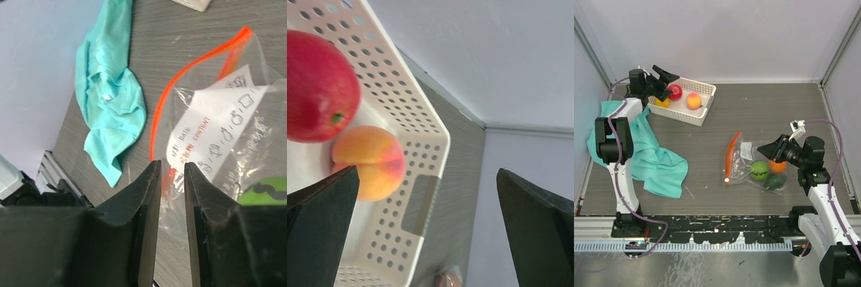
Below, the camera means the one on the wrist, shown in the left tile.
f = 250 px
Where does the zip-top bag located at x=282, y=113 sit laterally compared with the fingertips?
Answer: Right 0.125 metres.
Approach-axis distance from fingertips to the zip-top bag located at x=282, y=113, please.
Answer: 0.123 metres.
